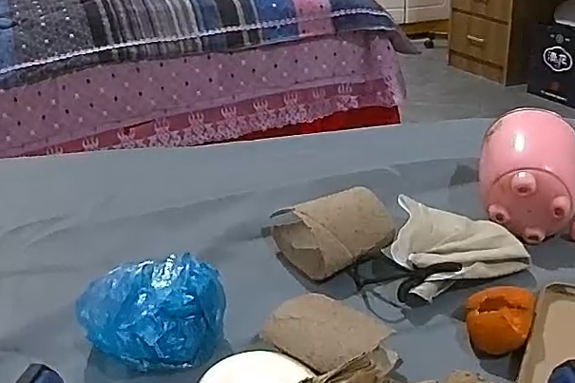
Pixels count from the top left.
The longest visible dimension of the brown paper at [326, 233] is 0.069 meters.
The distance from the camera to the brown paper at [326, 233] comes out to 0.343 meters.
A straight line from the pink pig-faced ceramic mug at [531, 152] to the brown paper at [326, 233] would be 0.148 meters long.
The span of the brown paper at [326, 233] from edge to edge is 0.044 meters.
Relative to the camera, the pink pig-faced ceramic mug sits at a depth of 0.365 meters.
